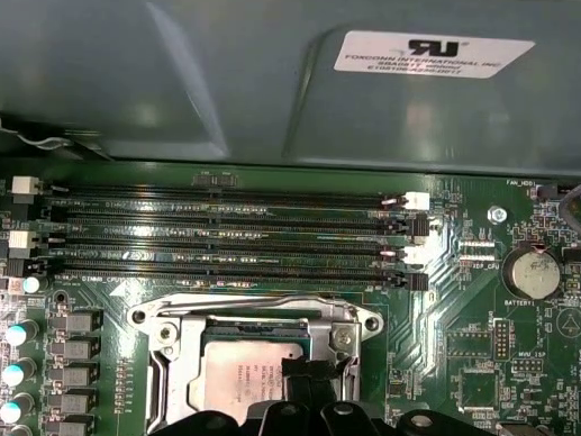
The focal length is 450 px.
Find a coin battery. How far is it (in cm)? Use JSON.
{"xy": [537, 271], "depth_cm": 17.9}
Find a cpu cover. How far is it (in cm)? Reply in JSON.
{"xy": [259, 320], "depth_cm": 17.4}
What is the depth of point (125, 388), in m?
0.176
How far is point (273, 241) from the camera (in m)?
0.180
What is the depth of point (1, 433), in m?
0.173
